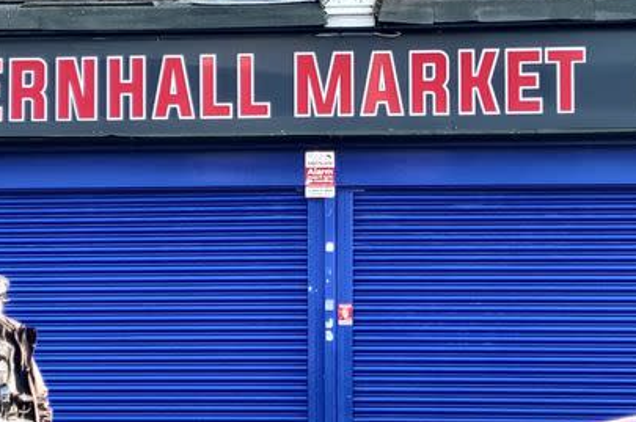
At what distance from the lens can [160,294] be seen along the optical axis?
1128 cm

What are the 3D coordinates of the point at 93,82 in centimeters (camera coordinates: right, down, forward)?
(-167, -96, 1101)

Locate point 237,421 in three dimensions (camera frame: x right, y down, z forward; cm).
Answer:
(-60, 158, 1118)

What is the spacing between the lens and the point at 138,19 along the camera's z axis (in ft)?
36.0

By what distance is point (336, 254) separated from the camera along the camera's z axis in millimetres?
11030

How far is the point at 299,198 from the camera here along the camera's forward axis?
1112cm

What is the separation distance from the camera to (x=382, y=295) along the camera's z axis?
11.1 metres

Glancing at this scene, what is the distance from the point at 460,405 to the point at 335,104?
241 centimetres

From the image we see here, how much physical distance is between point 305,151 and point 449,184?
3.62ft

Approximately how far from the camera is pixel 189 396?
11225 mm

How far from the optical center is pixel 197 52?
10961 millimetres

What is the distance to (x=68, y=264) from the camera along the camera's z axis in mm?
11378

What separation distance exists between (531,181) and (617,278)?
96 cm

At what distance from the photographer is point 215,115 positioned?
1088 cm

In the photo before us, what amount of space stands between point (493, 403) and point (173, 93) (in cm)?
330

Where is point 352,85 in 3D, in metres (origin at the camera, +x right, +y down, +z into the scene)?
(0.25, -0.92, 10.78)

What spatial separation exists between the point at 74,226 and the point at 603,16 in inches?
168

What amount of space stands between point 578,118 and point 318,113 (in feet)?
6.20
